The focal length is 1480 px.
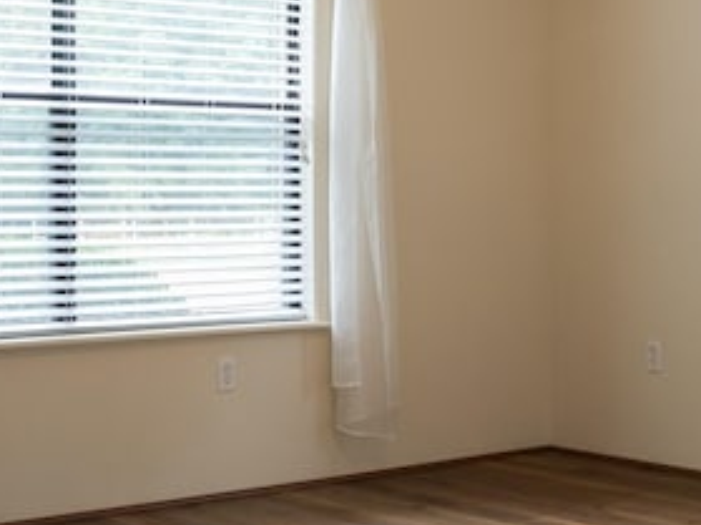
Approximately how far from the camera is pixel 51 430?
16.6ft

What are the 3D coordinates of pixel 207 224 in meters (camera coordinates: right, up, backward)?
(-0.52, 0.14, -5.46)

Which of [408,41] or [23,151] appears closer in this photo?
[23,151]

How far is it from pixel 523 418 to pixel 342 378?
1.08 m

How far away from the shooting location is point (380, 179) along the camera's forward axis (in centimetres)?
560

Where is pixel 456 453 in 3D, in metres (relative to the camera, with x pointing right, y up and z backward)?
(0.44, -0.79, -6.12)

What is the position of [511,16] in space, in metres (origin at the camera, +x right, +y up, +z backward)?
(0.68, 1.04, -6.20)

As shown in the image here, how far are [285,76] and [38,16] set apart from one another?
98 cm

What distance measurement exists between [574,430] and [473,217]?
1030 mm

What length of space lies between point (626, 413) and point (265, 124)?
1.92 m

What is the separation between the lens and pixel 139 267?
531 cm

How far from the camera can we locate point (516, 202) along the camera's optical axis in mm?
6249

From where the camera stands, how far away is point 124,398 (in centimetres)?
523

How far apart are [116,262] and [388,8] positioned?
4.94 feet

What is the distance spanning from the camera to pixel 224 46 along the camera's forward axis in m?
5.46

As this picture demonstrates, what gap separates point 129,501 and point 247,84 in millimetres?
1553

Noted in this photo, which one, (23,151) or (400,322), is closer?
(23,151)

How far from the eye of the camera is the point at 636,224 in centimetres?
599

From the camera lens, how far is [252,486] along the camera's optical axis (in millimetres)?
5542

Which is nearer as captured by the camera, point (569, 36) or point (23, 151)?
point (23, 151)

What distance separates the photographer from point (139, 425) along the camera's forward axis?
5266 millimetres
